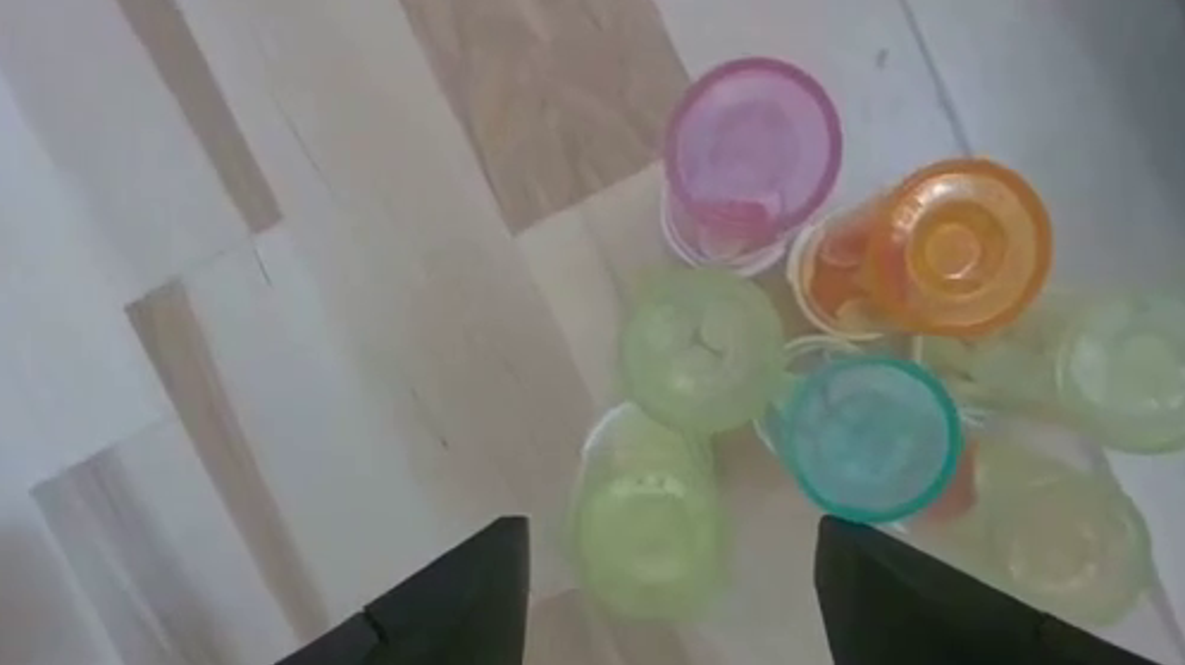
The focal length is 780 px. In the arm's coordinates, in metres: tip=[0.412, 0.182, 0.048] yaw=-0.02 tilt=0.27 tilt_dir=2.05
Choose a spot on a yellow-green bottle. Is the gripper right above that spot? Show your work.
Yellow-green bottle: at (647, 516)
Going straight down, the gripper lands at: (679, 545)
Offset right in the image ≈ -0.005 m
Offset up in the image ≈ 0.004 m
Image right, in the arm's axes = (cos(yaw), sin(yaw)) = (cos(-0.02), sin(-0.02)) = (1.000, -0.020)
Image up, in the arm's axes = (-sin(yaw), cos(yaw)) = (0.020, 1.000)
Move = offset right × image right + offset up × image up = -0.005 × (1.000, -0.020) + 0.004 × (0.020, 1.000) = (-0.005, 0.004) m
Target = tip + move = (0.412, 0.182) + (-0.005, 0.004) = (0.407, 0.186) m
Length of the move = √((-0.005)² + 0.004²) = 0.006 m
Lined up (within 0.02 m)? 0.006 < 0.02, so yes
